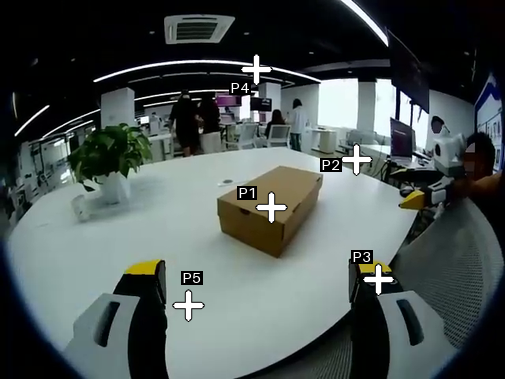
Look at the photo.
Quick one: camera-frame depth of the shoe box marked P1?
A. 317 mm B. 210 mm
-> A
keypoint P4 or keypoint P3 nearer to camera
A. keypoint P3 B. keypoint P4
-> A
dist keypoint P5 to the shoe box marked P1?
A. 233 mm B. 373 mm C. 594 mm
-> A
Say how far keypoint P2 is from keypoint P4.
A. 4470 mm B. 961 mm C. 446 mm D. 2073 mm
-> A
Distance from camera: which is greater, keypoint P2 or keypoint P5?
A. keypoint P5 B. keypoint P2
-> B
